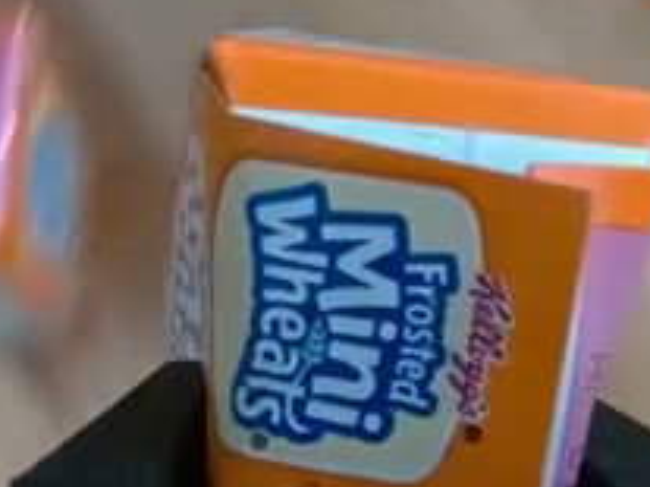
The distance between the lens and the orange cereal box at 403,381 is 8 centimetres.
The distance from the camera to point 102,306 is 37 centimetres.
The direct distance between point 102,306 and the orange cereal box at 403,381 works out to 30 centimetres.
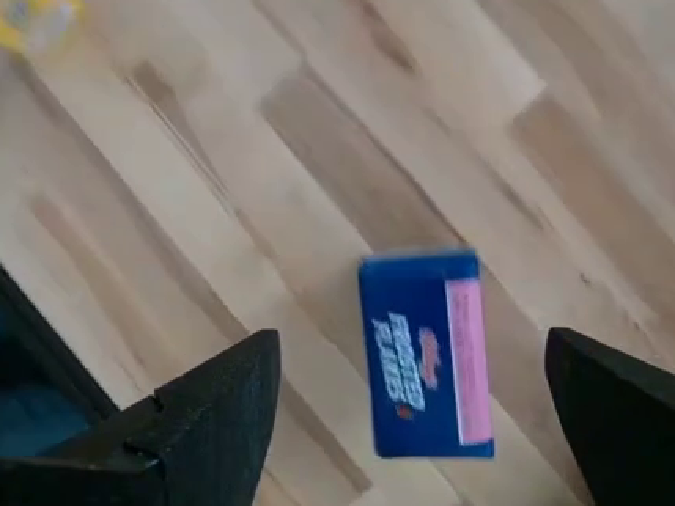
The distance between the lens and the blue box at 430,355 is 17 centimetres.
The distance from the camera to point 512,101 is 28 centimetres.
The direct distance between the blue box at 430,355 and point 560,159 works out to 17 centimetres.
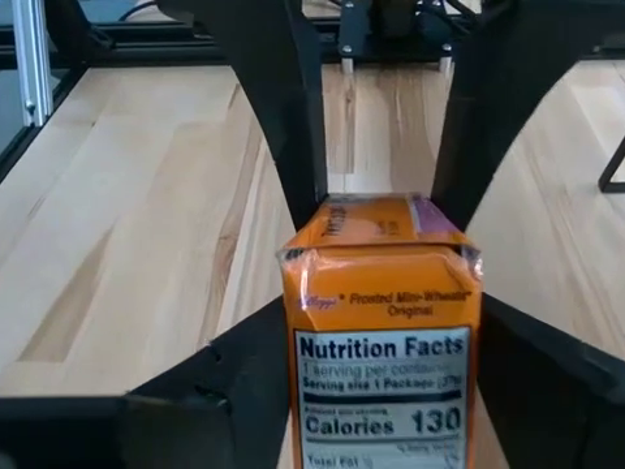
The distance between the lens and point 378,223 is 10 centimetres.
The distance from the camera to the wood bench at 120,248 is 34 centimetres.
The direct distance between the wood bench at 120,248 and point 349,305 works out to 30 centimetres.
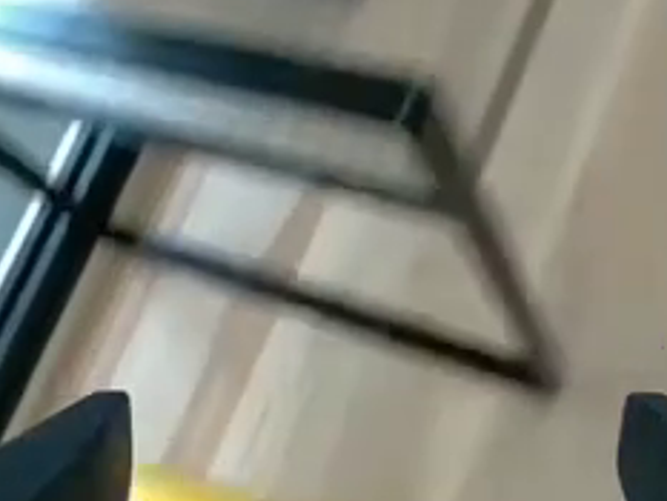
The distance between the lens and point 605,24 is 35 centimetres.
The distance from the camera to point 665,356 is 30 centimetres.
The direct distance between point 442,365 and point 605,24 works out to 14 centimetres.
